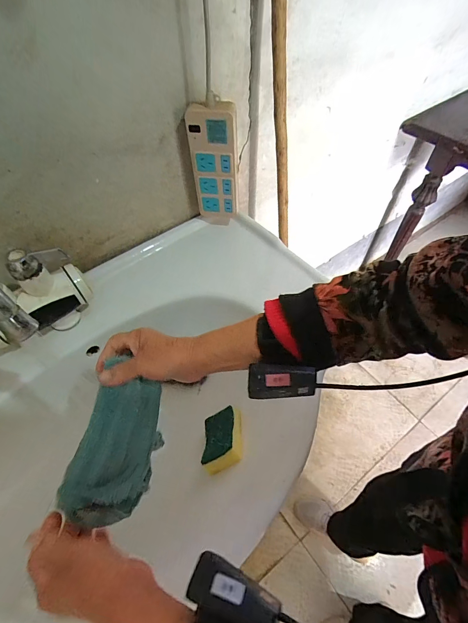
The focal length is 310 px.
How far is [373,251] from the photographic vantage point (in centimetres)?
159.1

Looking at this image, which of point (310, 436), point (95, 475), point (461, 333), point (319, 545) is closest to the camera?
point (461, 333)

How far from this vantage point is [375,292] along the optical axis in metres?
0.292

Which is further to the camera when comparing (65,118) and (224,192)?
(224,192)

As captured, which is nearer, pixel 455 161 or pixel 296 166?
pixel 296 166

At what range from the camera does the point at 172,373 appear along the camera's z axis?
1.142 feet

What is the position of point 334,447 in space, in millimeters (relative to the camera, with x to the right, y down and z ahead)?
(363, 492, 1128)

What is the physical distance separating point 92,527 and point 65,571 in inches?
3.12

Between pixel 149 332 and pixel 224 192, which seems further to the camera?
pixel 224 192

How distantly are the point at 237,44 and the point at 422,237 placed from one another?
1785mm

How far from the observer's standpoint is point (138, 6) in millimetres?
389

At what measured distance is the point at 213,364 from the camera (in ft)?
1.147

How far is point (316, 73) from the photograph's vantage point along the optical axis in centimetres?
61.8

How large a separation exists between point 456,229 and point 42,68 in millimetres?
2193

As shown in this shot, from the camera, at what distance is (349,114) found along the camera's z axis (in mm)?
799

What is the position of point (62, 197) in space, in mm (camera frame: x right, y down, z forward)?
(-266, -178, 485)

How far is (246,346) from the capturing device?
1.120 feet

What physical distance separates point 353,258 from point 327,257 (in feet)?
0.721

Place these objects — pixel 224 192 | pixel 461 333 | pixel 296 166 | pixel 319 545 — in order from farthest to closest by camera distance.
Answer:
1. pixel 319 545
2. pixel 296 166
3. pixel 224 192
4. pixel 461 333

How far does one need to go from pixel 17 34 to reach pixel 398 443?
4.546ft

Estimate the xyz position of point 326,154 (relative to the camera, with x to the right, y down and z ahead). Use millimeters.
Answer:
(251, -427, 849)

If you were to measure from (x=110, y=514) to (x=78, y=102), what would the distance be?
1.686 feet

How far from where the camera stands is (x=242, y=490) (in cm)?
41.6
